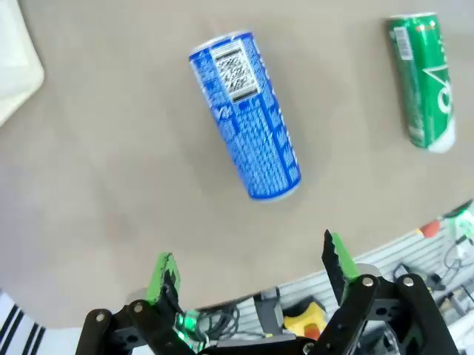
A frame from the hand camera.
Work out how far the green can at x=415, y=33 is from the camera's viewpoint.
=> About 17.2 centimeters
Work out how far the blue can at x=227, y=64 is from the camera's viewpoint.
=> About 17.5 centimeters
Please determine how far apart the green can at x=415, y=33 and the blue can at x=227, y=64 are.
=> About 17.0 centimeters
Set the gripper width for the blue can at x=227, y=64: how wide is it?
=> About 5.1 centimeters
